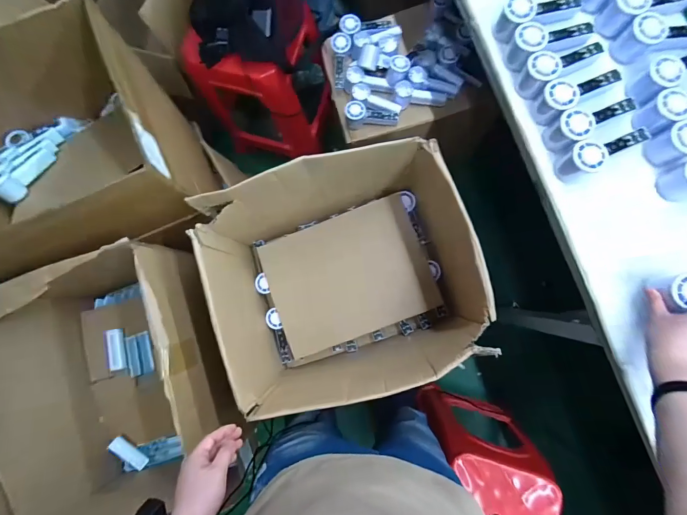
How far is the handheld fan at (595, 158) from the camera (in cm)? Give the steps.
Edge pixels: (558, 179), (643, 128)
True size ~ 17.3 cm
Size in pixels = sqrt((643 - 558)**2 + (179 - 128)**2) = 99 px
Focal length ~ 350 px
Distance = focal length * true size / size in pixels = 350 * 17.3 / 99 = 61.2 cm
